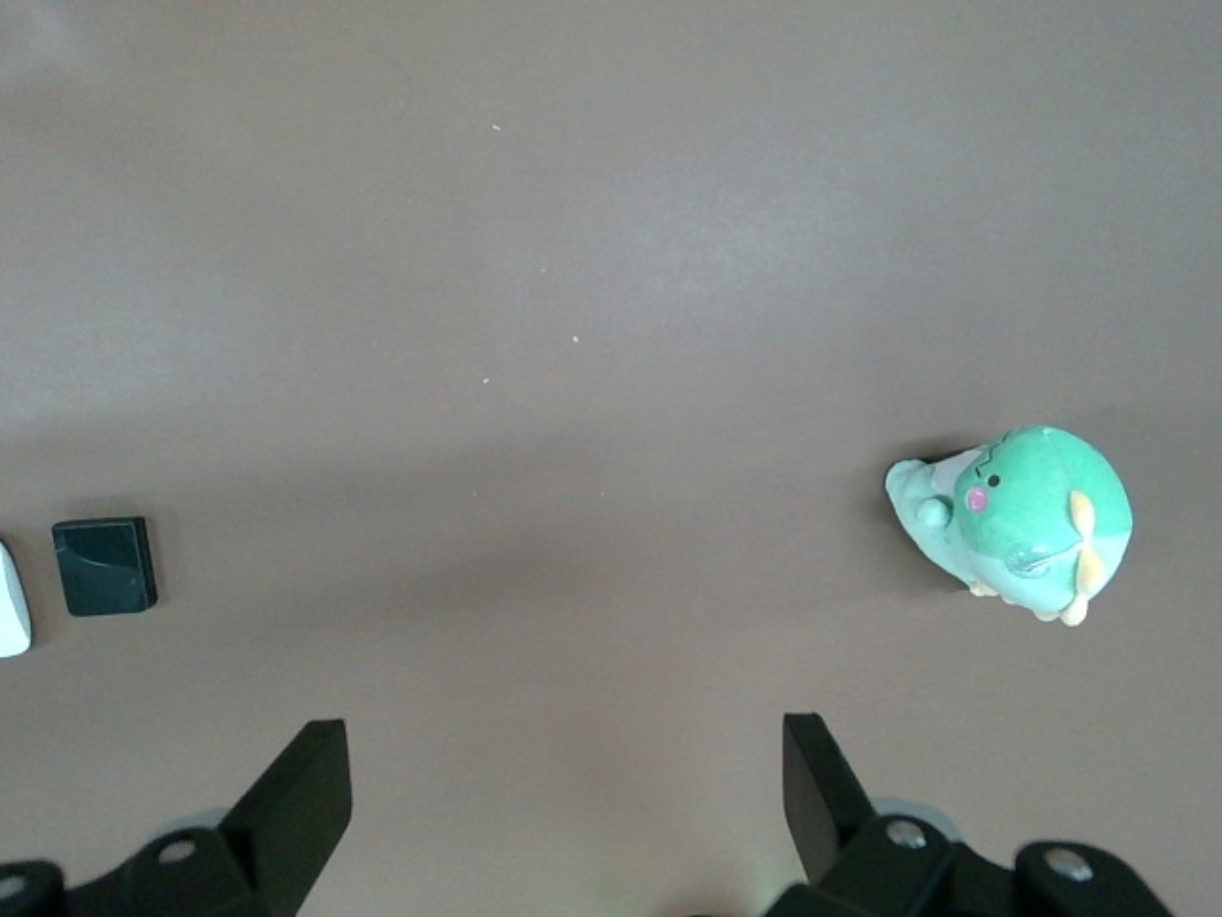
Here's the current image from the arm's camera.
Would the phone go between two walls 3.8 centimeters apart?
No
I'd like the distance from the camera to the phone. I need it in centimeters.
Around 63.1 centimeters.
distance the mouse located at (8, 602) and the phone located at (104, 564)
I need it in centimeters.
9.9 centimeters
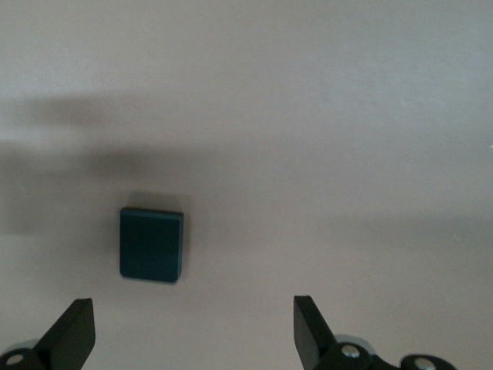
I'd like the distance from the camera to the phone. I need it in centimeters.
Around 37.4 centimeters.
